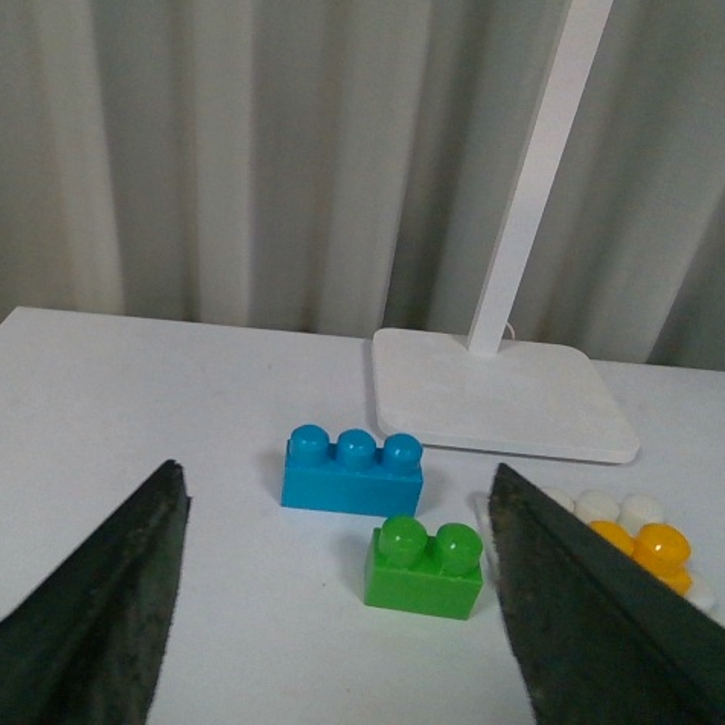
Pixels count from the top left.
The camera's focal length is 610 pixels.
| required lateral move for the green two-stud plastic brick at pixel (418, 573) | Right |
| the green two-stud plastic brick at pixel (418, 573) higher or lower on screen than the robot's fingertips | Lower |
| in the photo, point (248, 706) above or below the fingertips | Below |
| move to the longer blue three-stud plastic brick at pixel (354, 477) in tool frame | 0.046 m to the right; 0.206 m down; 0.244 m forward |
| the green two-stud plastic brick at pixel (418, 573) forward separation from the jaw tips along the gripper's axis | 0.166 m |
